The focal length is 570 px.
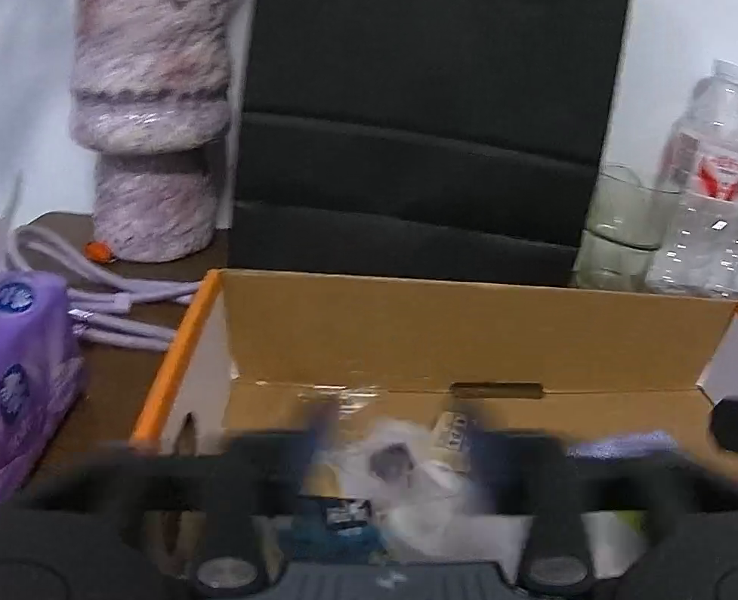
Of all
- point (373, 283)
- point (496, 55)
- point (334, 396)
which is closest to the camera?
point (373, 283)

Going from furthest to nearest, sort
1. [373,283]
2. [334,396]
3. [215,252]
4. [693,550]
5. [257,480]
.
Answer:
[215,252], [334,396], [373,283], [257,480], [693,550]

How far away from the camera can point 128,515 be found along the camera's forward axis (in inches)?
2.81

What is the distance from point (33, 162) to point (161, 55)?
0.913ft

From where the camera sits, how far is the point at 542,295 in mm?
304

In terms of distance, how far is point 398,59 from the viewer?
351mm

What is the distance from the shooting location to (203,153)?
0.431 meters

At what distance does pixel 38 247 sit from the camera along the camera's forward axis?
384 millimetres

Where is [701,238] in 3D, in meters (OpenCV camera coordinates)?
(0.306, -0.054, 0.454)

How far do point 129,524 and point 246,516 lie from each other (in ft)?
0.056

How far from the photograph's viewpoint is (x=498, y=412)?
0.316 m

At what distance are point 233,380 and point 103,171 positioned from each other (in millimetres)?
222

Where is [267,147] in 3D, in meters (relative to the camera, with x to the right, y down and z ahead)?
(-0.071, -0.105, 0.378)

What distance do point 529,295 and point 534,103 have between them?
0.458 ft

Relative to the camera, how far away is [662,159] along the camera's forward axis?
471 millimetres

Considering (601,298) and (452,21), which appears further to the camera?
(452,21)

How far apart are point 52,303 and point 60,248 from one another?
6.73 inches

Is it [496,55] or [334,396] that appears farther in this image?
[496,55]

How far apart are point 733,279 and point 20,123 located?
2.475 ft

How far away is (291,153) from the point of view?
14.95 inches

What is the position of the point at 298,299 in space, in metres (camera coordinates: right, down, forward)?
(-0.037, 0.000, 0.296)

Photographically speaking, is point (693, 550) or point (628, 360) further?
point (628, 360)

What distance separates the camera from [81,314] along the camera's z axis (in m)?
0.339
